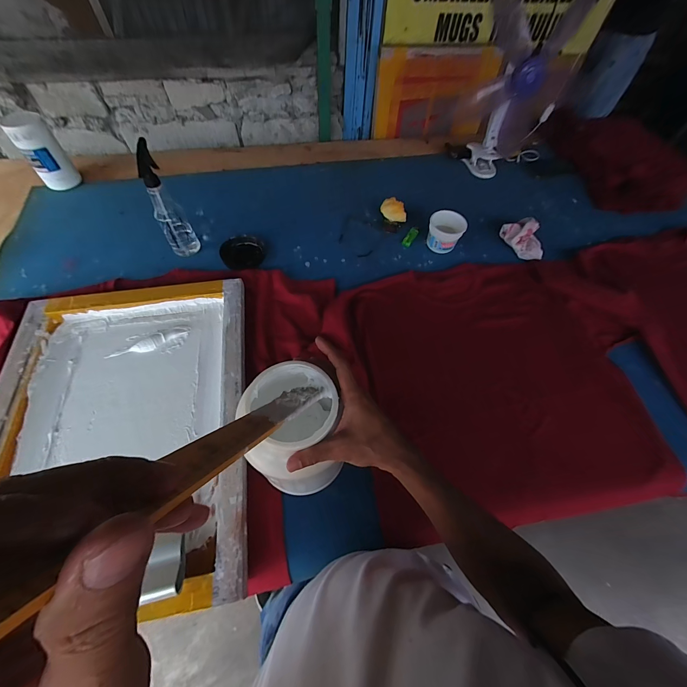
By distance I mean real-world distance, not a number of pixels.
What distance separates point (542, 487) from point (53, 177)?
149.0cm

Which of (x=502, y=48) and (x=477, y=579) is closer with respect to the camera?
(x=477, y=579)

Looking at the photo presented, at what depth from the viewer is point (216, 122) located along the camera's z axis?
3.682 feet

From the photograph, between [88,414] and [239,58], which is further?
[239,58]

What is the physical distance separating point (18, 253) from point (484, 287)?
121.0cm

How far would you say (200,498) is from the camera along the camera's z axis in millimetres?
517

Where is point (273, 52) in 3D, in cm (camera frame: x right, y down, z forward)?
(-22.8, -95.2, 99.9)

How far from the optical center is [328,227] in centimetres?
87.9

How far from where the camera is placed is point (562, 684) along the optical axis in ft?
0.641

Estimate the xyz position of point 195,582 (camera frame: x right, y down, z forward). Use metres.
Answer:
(-0.214, 0.346, 0.441)

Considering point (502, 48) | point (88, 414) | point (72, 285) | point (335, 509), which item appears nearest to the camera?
point (335, 509)

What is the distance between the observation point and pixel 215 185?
37.72 inches

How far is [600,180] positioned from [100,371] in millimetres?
1482

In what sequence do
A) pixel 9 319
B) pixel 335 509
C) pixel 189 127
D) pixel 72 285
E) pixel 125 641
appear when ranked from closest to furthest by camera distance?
pixel 125 641
pixel 335 509
pixel 9 319
pixel 72 285
pixel 189 127

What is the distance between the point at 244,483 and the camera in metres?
0.514

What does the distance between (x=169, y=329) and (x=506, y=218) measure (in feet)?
3.471

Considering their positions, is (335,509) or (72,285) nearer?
(335,509)

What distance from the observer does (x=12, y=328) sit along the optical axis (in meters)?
0.655

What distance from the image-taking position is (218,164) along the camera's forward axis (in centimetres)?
101.9

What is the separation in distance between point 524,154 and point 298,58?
0.845 m

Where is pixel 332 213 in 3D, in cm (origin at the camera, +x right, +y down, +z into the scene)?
(-3.4, -39.7, 93.3)

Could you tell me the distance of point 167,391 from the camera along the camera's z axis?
613 millimetres

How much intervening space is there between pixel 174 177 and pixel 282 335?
2.260ft
